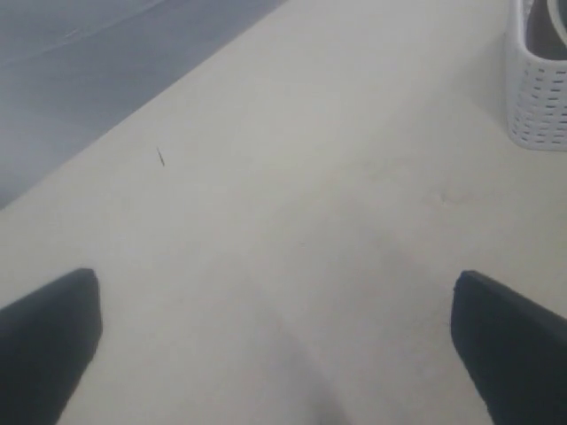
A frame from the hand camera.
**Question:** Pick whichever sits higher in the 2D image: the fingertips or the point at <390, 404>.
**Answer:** the fingertips

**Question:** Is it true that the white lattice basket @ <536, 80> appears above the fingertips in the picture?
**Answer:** yes

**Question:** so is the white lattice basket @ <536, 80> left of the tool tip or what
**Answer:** no

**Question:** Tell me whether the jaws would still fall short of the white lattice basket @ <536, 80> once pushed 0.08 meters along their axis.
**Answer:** yes

